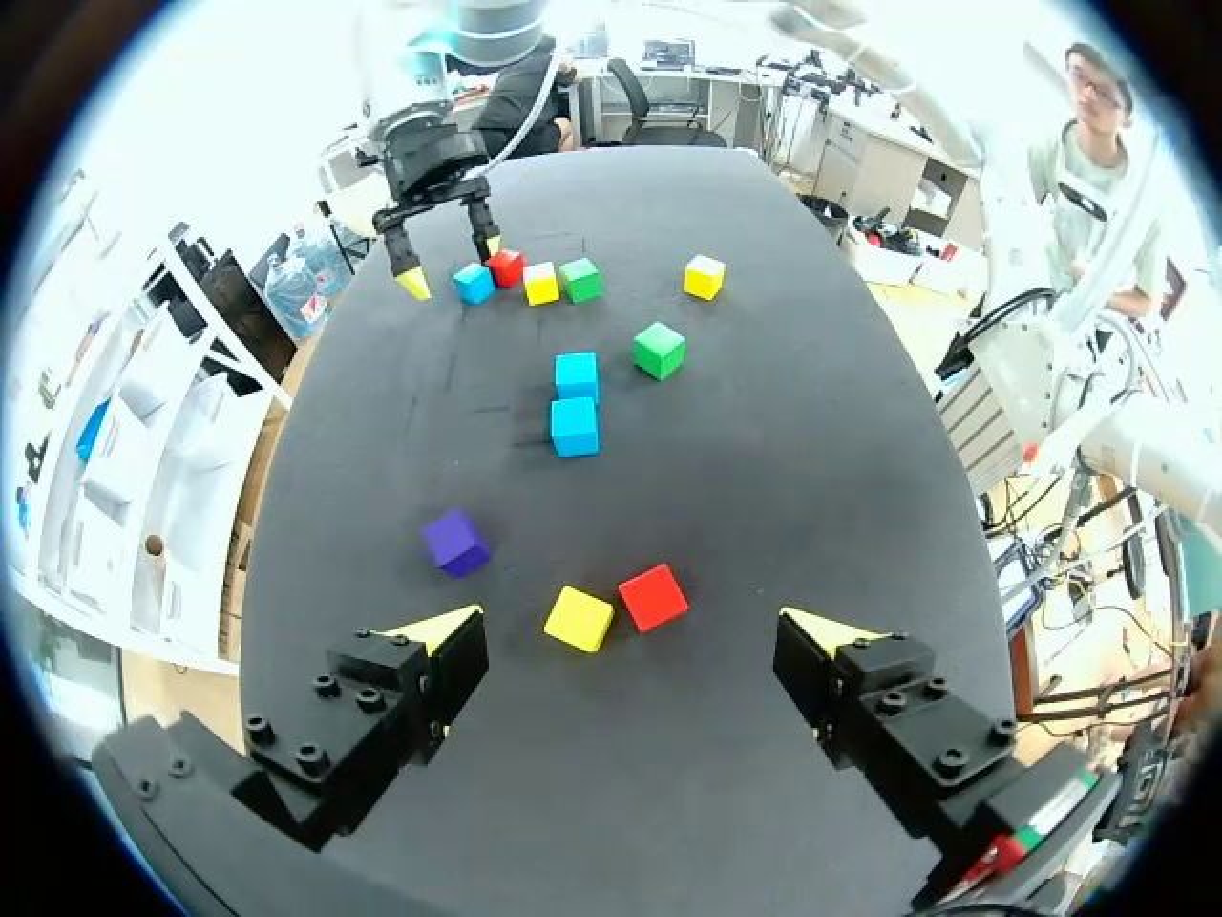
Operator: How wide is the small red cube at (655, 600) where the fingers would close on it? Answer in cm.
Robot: 3.2 cm
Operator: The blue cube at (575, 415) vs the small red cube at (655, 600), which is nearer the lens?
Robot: the small red cube
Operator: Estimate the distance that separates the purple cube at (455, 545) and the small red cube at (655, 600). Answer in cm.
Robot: 12.8 cm
